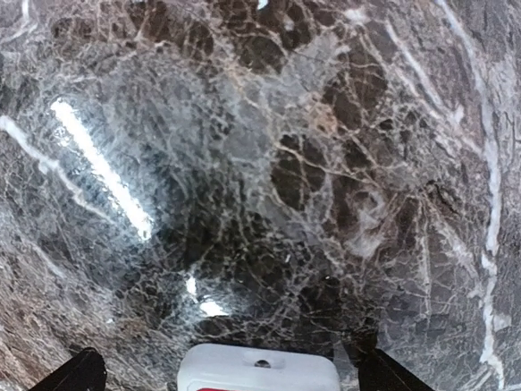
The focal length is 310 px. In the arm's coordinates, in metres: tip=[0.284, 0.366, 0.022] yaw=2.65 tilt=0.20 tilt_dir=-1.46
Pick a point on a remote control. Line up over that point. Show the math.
Remote control: pixel (258, 387)
Spot straight below the gripper: (234, 371)
Error right in the image ≈ 0.009 m
Error up in the image ≈ 0.002 m
Image right, in the arm's axes = (cos(yaw), sin(yaw)) = (cos(2.65), sin(2.65)) = (-0.882, 0.472)
Image up, in the arm's axes = (-sin(yaw), cos(yaw)) = (-0.472, -0.882)
Move = error right × image right + error up × image up = 0.009 × (-0.882, 0.472) + 0.002 × (-0.472, -0.882) = (-0.009, 0.002) m
New position = tip + move = (0.284, 0.366) + (-0.009, 0.002) = (0.275, 0.368) m
Length of the move = √((-0.009)² + 0.002²) = 0.009 m
Lined up already (within 0.02 m)? 0.009 < 0.02, so yes
